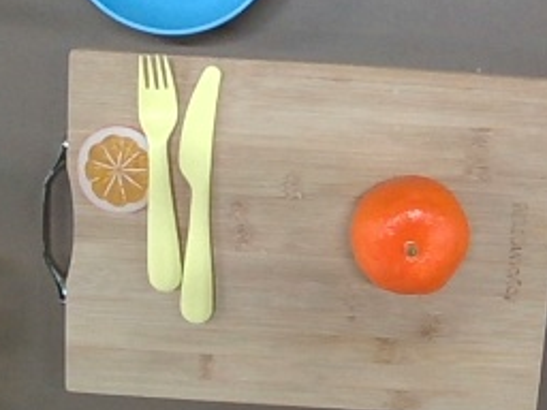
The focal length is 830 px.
**Is less or more of the orange at pixel (x=411, y=229) found on the photo's left half than on its right half?**
less

**To tow the orange at pixel (x=411, y=229) further from the centre of the photo, which side of it should the rope be tied to, right or left?**
right

